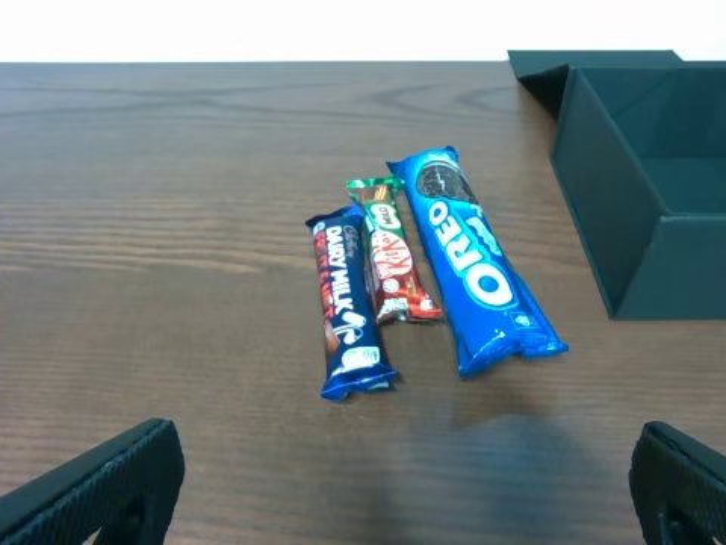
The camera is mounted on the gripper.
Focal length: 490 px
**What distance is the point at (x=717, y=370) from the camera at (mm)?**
254 millimeters

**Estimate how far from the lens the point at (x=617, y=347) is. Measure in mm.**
269 millimeters

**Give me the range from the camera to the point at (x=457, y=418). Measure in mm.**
247 millimeters

